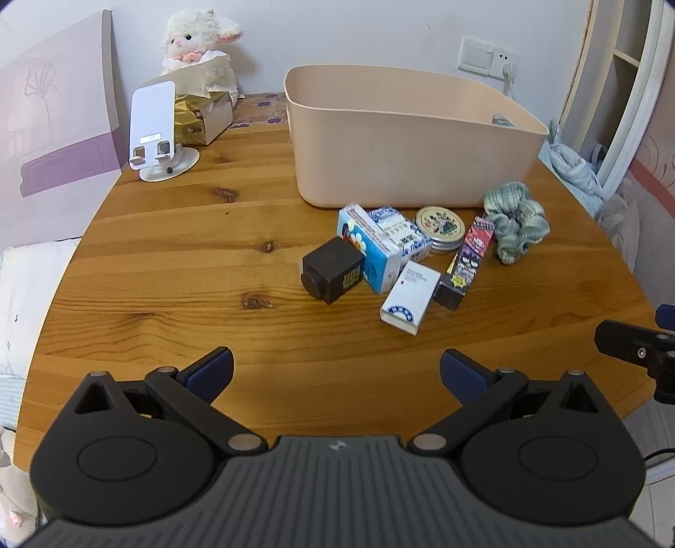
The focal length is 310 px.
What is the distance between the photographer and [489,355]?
231 millimetres

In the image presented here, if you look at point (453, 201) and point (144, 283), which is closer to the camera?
point (144, 283)

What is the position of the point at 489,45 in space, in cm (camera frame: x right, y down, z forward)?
(36.1, -55.3, 54.1)

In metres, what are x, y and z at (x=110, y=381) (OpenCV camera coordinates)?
(-0.071, 0.033, 0.076)

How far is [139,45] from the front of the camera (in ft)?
1.455

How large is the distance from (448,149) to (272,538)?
0.306 metres

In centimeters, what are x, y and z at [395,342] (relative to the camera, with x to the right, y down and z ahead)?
(4.3, 5.2, 23.8)

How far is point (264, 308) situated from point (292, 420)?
0.096m

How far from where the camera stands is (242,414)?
0.195 m

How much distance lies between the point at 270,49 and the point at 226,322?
0.596m

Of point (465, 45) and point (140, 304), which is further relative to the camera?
point (465, 45)

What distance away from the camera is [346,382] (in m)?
0.215

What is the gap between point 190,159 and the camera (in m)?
0.402

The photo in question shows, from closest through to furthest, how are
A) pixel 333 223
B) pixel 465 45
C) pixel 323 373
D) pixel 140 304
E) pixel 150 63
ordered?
1. pixel 323 373
2. pixel 140 304
3. pixel 333 223
4. pixel 150 63
5. pixel 465 45

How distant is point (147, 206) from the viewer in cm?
33.7

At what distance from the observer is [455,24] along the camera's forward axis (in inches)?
20.02

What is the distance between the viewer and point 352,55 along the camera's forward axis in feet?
1.858

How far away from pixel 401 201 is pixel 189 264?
8.85 inches

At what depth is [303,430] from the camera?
190 millimetres

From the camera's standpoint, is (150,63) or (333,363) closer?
(333,363)

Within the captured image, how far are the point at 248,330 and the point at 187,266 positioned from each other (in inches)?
3.87

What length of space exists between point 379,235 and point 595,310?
265mm

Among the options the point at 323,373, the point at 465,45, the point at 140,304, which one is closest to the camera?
the point at 323,373
